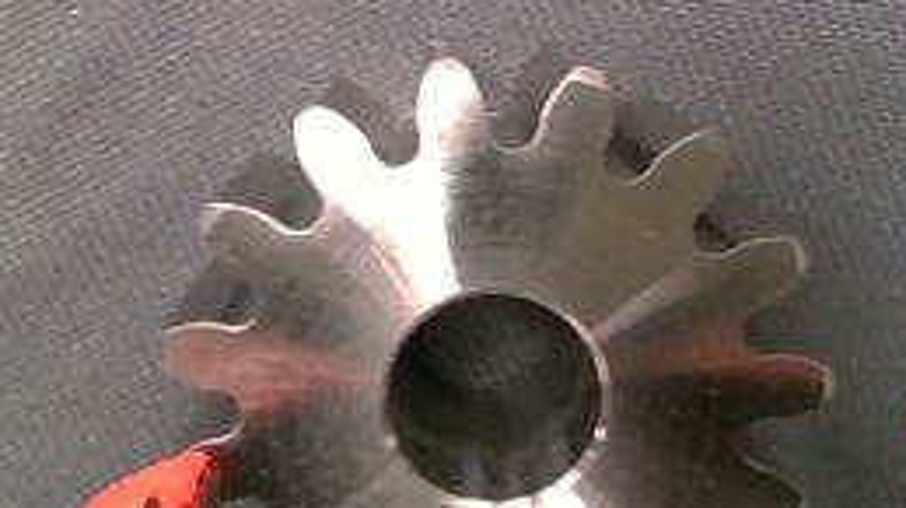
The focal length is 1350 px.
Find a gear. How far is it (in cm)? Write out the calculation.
Location: (491, 373)
Edge pixels: (246, 460), (791, 289)
Size in the image = √((791 − 246)² + (460 − 289)²) = 571 px
True size ≈ 4.3 cm
Distance = focal length × true size ÷ size in the image = 1350 × 4.3 ÷ 571 = 10.2 cm
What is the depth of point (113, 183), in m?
0.127
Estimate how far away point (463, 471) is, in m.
0.105
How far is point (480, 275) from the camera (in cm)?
10.0
